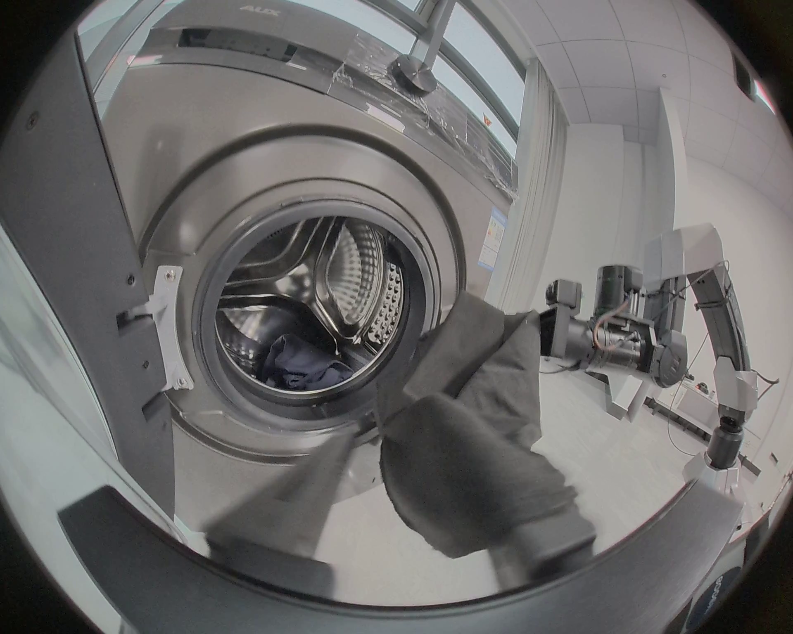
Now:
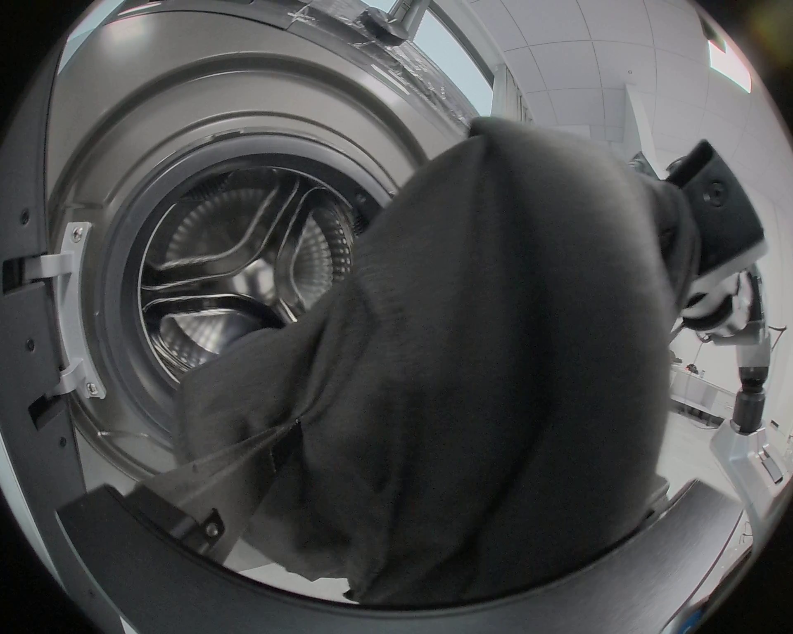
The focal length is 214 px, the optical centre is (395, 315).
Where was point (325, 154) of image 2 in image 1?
[368, 213]
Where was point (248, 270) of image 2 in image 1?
[288, 274]
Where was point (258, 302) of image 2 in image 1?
[296, 301]
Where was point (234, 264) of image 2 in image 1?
[277, 270]
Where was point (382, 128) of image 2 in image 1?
[412, 181]
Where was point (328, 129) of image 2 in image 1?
[369, 188]
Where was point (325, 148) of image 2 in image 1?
[368, 208]
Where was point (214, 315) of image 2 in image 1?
[259, 310]
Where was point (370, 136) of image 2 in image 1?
[402, 190]
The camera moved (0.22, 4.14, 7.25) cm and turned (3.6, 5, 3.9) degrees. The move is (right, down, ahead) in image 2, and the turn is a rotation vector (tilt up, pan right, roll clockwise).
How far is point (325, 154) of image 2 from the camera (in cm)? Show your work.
Match in image 1: (368, 213)
Lens distortion: too large to triangulate
Estimated depth ≈ 14.9 cm
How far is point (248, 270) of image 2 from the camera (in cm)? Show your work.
Match in image 1: (288, 274)
Lens distortion: too large to triangulate
Estimated depth ≈ 35.9 cm
